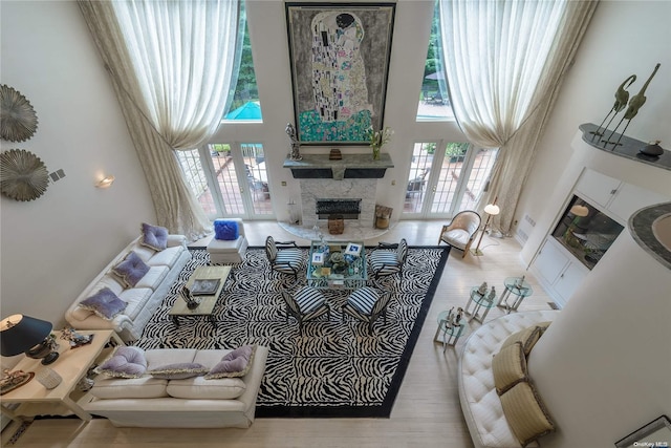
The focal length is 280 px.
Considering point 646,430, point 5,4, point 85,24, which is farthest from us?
point 85,24

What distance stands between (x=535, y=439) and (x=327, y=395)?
247 cm

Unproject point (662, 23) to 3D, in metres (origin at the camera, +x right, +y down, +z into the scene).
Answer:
(4.47, -2.74, 3.79)

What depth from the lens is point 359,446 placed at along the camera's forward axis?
3.51 m

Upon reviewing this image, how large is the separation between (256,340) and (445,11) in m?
6.66

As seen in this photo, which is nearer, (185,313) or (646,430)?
(646,430)

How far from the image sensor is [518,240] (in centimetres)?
684

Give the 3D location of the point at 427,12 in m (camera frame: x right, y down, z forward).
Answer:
(1.62, -3.75, 4.91)

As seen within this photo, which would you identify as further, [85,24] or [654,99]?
[85,24]

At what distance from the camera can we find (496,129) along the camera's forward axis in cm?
591

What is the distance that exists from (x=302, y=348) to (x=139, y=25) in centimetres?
626

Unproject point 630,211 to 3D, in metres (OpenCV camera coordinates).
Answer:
(4.31, -0.18, 4.05)

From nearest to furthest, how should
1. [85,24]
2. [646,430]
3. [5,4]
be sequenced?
1. [646,430]
2. [5,4]
3. [85,24]

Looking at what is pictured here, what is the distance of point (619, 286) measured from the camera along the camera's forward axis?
2.37 metres

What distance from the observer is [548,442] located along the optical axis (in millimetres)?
3016

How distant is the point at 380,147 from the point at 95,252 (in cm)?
583

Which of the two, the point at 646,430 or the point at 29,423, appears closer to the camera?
the point at 646,430

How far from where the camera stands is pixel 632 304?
2.23 m

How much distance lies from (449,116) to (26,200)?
7.46 m

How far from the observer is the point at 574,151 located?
4980 millimetres

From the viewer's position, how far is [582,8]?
4758mm

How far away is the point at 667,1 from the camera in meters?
3.73

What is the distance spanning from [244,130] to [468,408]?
6.25 meters
